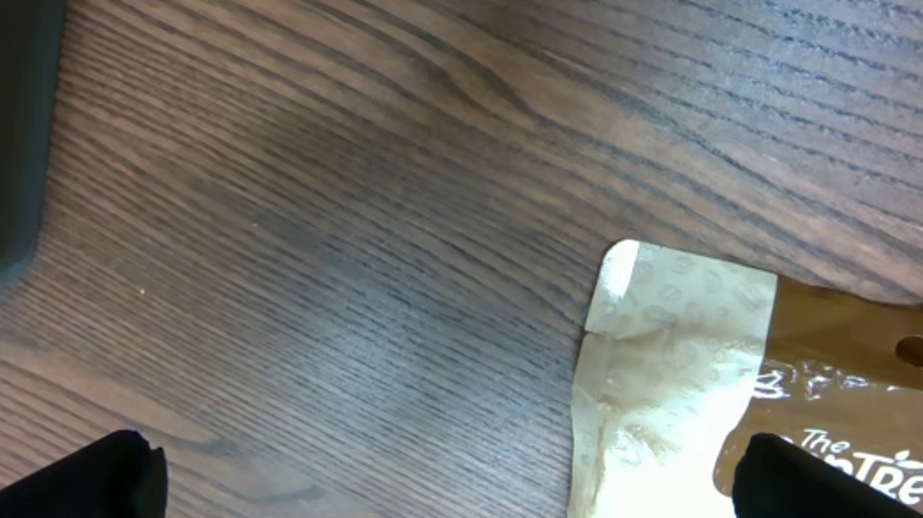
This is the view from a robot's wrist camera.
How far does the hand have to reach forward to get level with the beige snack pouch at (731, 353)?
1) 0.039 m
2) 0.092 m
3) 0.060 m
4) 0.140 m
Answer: 3
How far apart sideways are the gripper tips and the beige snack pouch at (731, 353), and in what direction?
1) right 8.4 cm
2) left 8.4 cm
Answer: 1
